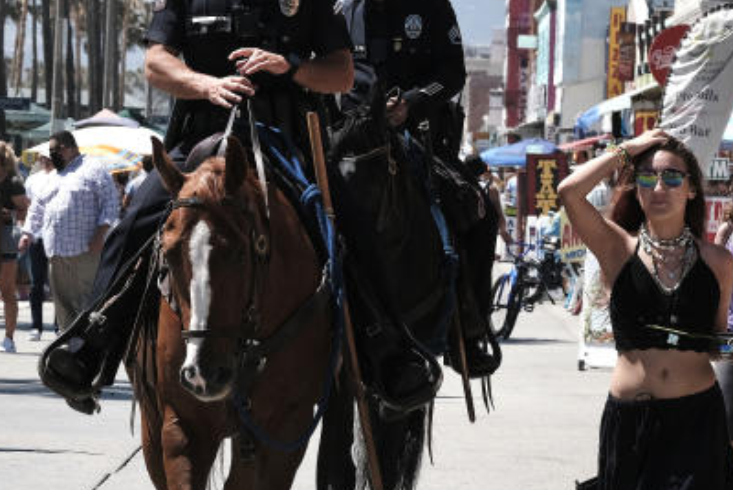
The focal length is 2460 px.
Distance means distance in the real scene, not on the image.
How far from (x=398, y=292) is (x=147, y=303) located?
2122mm

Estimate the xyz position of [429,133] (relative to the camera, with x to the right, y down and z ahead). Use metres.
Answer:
(0.27, -0.48, 10.53)

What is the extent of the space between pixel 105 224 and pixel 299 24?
51.8ft

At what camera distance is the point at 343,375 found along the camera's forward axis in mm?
8310

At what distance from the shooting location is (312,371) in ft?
25.7

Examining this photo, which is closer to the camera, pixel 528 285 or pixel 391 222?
pixel 391 222

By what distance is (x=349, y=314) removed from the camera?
8.30 metres

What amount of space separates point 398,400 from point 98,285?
3.80 feet

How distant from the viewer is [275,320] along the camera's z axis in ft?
25.0

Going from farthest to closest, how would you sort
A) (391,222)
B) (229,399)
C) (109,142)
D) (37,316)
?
(109,142), (37,316), (391,222), (229,399)

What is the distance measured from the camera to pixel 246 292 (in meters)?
7.31

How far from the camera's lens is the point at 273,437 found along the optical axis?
7679mm

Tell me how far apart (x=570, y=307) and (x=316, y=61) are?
27.4 m

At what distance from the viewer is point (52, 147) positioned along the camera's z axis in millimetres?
24630

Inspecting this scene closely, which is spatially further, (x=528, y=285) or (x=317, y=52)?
(x=528, y=285)

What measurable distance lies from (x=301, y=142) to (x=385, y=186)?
1368 mm

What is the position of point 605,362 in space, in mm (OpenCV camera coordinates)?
(2312, 1134, 23999)

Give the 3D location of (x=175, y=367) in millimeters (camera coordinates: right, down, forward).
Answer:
(-586, 376, 7522)

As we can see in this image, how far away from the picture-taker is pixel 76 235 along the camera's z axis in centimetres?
2390

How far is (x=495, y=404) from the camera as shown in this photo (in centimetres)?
2024

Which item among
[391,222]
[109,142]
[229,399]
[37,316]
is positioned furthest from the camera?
[109,142]

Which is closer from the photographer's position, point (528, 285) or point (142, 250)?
point (142, 250)

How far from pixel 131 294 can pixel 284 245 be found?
25.4 inches
